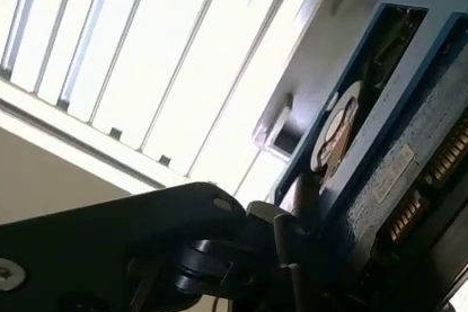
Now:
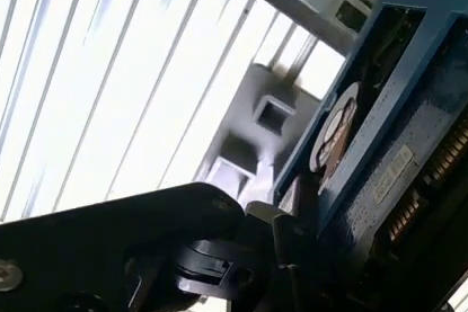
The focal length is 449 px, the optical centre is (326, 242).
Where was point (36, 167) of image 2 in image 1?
[81, 8]
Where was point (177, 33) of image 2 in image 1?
out of view
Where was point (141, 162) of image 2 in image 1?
[231, 3]
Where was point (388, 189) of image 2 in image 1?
moved
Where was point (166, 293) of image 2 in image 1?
on the gripper
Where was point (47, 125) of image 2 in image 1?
out of view
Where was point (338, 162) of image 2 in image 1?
moved
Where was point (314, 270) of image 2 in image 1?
on the gripper
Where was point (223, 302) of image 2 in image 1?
hidden
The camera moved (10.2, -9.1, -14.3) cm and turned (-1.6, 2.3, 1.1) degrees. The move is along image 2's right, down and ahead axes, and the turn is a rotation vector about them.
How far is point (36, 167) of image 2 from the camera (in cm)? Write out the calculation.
Same point in image 1: (81, 8)
Lens distortion: small
Without the rotation = (81, 8) rotated by (1.6, -2.3, -1.1) degrees = (48, -9)
Disparity in y = -9 − 167 = -176 px
Pixels from centre = -9 − 242 = -251 px
Depth = (focal length × move down − pixels from centre × move ahead) ÷ disparity = (449 × (-9.1) − (-251) × (-14.3)) ÷ (-176) = (-4085.9 − 3589.3) ÷ (-176) = -7675.2 ÷ (-176) = 43.6 cm
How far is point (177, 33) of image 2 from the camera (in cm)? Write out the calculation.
Same point in image 1: out of view, so can't triangulate
Depth by eye ≈ 37.8 cm
